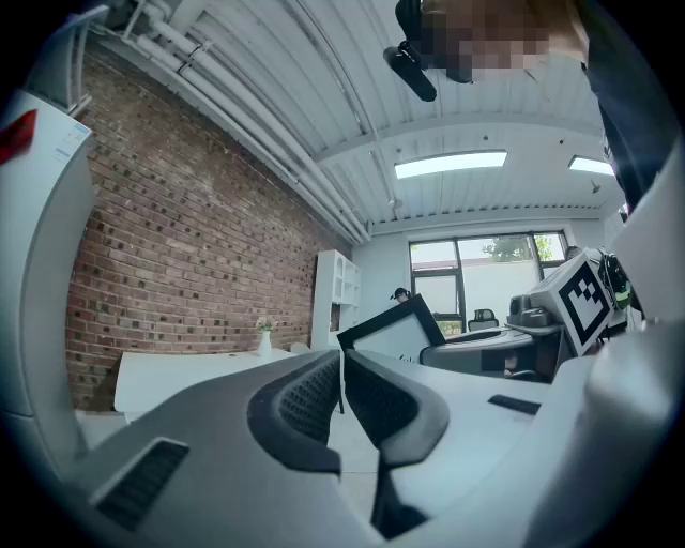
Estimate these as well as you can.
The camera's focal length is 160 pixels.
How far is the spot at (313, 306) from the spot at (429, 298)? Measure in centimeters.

Approx. 231.5 cm.

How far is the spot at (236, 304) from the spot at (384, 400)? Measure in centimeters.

Approx. 146.9 cm.

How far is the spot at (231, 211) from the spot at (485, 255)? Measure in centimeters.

Approx. 412.8 cm.

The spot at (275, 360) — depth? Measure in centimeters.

Approx. 108.8 cm.

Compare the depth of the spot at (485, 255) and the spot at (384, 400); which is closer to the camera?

The spot at (384, 400).

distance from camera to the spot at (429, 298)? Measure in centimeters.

Approx. 300.9 cm.

